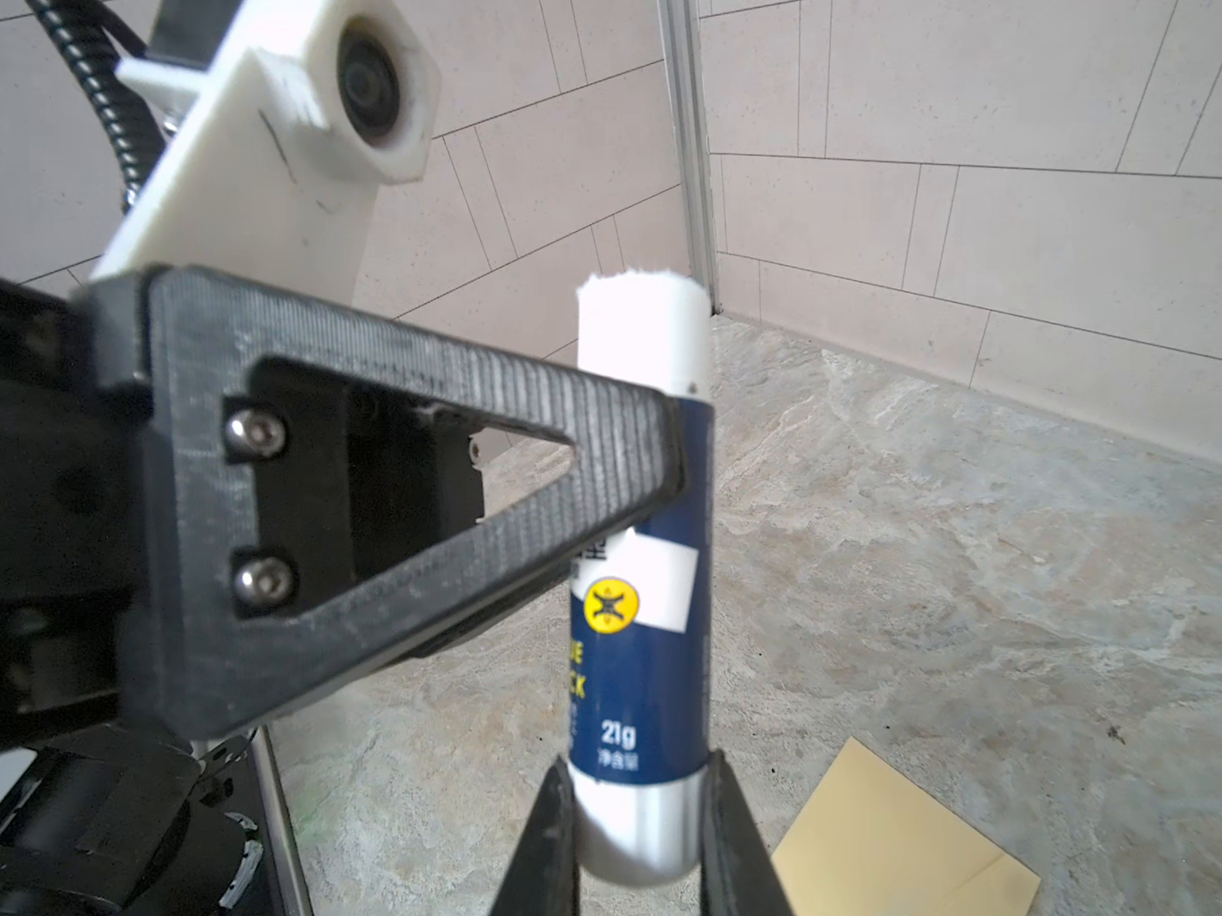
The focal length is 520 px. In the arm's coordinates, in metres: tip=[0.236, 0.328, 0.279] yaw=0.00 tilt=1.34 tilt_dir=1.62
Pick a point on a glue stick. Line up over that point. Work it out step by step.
Glue stick: pixel (640, 640)
Spot straight below the gripper: (637, 796)
Offset right in the image ~ 0.006 m
Offset up in the image ~ 0.010 m
Image right, in the arm's axes = (cos(yaw), sin(yaw)) = (cos(0.00), sin(0.00)) = (1.000, 0.000)
Image up, in the arm's axes = (-sin(yaw), cos(yaw)) = (0.000, 1.000)
Move = offset right * image right + offset up * image up = 0.006 * (1.000, 0.000) + 0.010 * (0.000, 1.000) = (0.006, 0.010) m
New position = tip + move = (0.236, 0.328) + (0.006, 0.010) = (0.242, 0.338) m
Length of the move = sqrt(0.006**2 + 0.010**2) = 0.012 m
Already lined up (within 0.02 m)? 0.012 < 0.02, so yes
